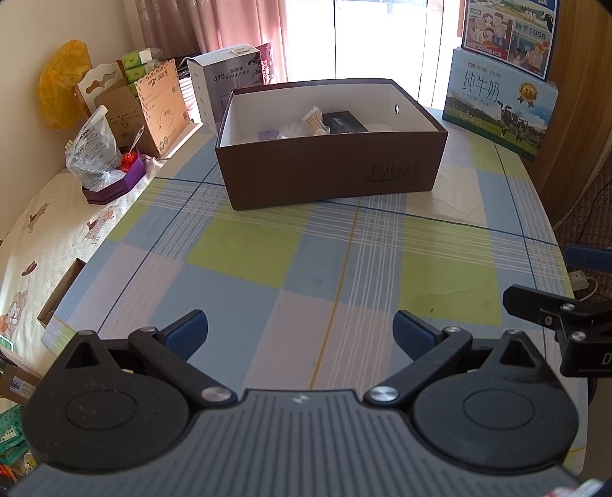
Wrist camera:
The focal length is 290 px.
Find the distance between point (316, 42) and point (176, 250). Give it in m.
1.640 m

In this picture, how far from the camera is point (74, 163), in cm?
87.3 cm

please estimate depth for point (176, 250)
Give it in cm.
40.3 cm

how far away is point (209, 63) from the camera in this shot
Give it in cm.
47.5 cm

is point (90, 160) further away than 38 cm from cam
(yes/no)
yes

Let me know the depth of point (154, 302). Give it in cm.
34.4 cm

